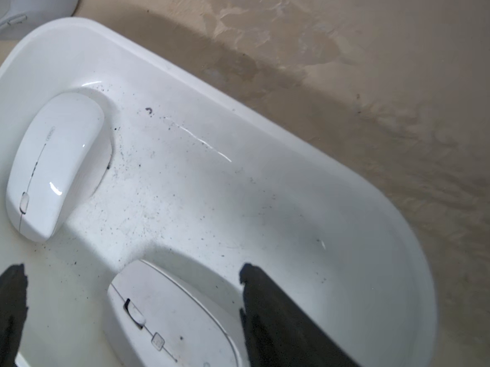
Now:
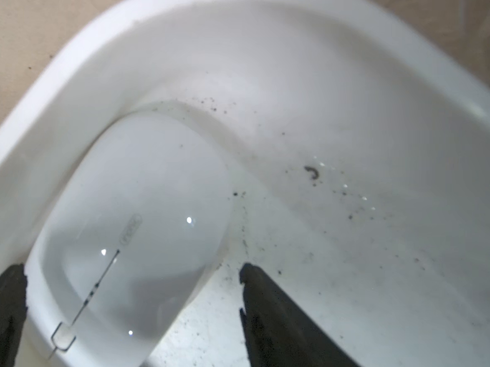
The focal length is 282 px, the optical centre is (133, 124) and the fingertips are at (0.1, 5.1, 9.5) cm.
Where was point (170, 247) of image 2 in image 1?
[67, 138]
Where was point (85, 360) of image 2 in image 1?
[34, 215]
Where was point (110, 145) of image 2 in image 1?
[50, 106]
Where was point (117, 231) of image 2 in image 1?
[45, 135]
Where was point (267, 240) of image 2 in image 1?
[132, 149]
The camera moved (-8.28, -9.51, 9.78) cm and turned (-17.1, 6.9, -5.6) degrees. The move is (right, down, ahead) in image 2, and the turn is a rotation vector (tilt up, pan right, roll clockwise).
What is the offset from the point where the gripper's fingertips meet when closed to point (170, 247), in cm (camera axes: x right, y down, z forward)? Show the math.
Match in image 1: (67, 138)
Lens distortion: small
Without the rotation = (67, 138) rotated by (17.1, -6.9, 5.6) degrees = (30, 42)
Shift in y = 42 − 247 = -205 px
Pixels from centre = 42 − 124 = -82 px
Depth = (focal length × move down − pixels from centre × move ahead) / shift = (282 × (-9.51) − (-82) × 9.78) / (-205) = (-2681.82 − (-801.96)) / (-205) = -1879.86 / (-205) = 9.2 cm
Right of the camera ≈ 1.2 cm
Down from the camera ≈ 3.7 cm
From the fingertips = (right, down, depth) − fingertips = (1.2, 3.7, 9.2) − (0.1, 5.1, 9.5) = (1.1, -1.4, -0.3) cm
Would closing now pinch that exact spot? maybe
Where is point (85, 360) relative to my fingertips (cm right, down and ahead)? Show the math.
Match in image 1: (34, 215)
Lens distortion: small
Without the rotation = (34, 215) rotated by (17.1, -6.9, 5.6) degrees = (-5, 119)
Shift in y = 119 − 360 = -241 px
Pixels from centre = 119 − 124 = -5 px
Depth = (focal length × move down − pixels from centre × move ahead) / shift = (282 × (-9.51) − (-5) × 9.78) / (-241) = (-2681.82 − (-48.9)) / (-241) = -2632.92 / (-241) = 10.9 cm
Right of the camera ≈ -1.9 cm
Down from the camera ≈ 8.5 cm
From the fingertips = (right, down, depth) − fingertips = (-1.9, 8.5, 10.9) − (0.1, 5.1, 9.5) = (-2.0, 3.4, 1.4) cm
Would closing now pinch that exact spot? no
